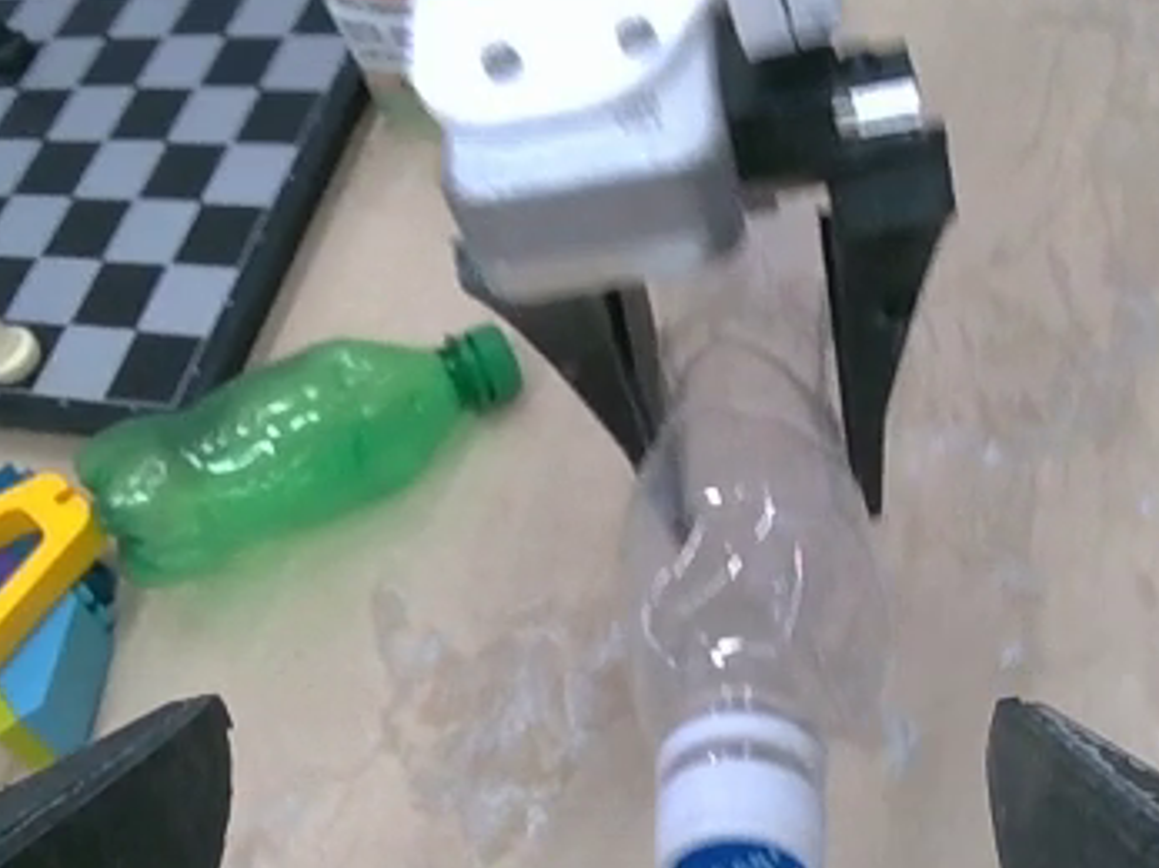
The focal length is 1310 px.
Would the gripper need to open wider for the green bottle at pixel (332, 428) than for the cap at pixel (739, 812)?
[A] no
[B] yes
Answer: B
To grab the cap at pixel (739, 812) from the side while staying clear of the green bottle at pixel (332, 428), approach from its right or left side, camera's view?
[A] right
[B] left
Answer: A
Were this image turned on its side counterclockwise, would the cap at pixel (739, 812) be shown above or below the green bottle at pixel (332, 428)?
[A] below
[B] above
Answer: B
If you crop this photo from the bottom edge upward, is the cap at pixel (739, 812) the last of the two to be cut away, compared with the green bottle at pixel (332, 428)?
[A] no
[B] yes
Answer: A
Shooting from very close at one fixed distance, which of the green bottle at pixel (332, 428) or the cap at pixel (739, 812) would need more photos stitched together to cover all of it?
[A] the green bottle
[B] the cap
Answer: A
